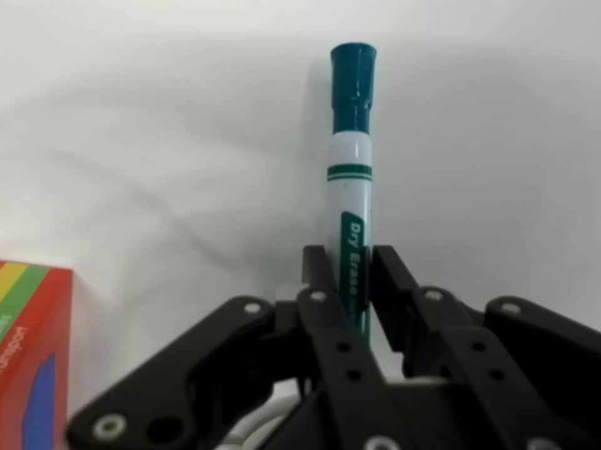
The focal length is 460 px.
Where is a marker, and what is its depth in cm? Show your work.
Location: (350, 55)
Endpoints: (327, 189), (371, 190)
Size in pixels = √((371 - 327)² + (190 - 189)²) = 44 px
True size ≈ 1.7 cm
Depth = focal length × true size / size in pixels = 460 × 1.7 / 44 = 17.8 cm
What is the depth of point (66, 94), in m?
0.215
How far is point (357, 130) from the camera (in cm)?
17.8
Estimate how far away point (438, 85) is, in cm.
22.8
